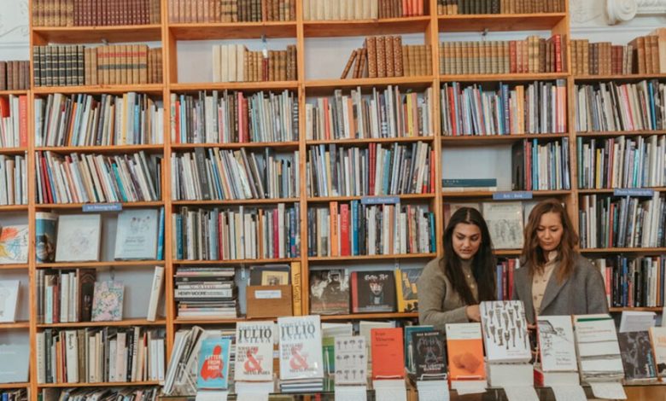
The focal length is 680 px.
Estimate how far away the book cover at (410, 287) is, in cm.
447.3
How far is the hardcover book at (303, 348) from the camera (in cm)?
231.2
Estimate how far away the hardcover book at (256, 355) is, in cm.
232.0
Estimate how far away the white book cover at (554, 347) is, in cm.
225.8
